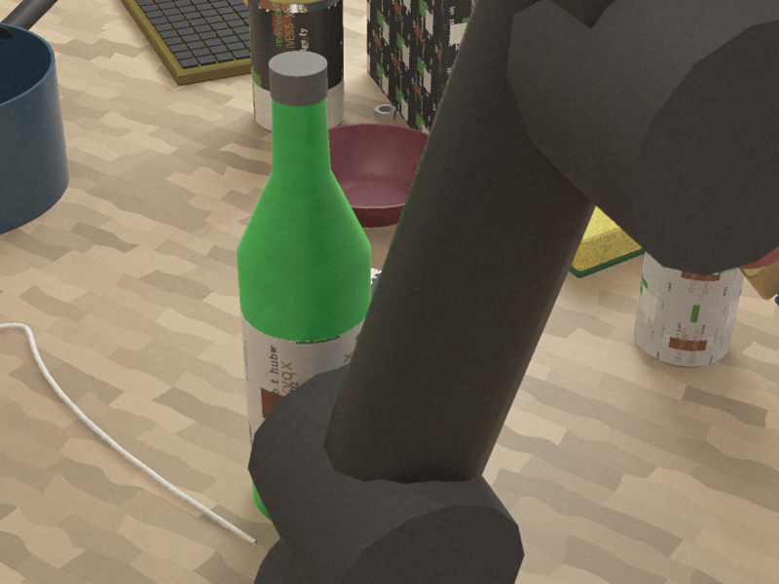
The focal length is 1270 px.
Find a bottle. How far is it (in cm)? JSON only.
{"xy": [299, 251], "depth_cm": 68.2}
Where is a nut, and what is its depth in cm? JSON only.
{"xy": [385, 113], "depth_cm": 123.3}
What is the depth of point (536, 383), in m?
0.916
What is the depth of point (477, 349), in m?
0.585
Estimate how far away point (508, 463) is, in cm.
84.7
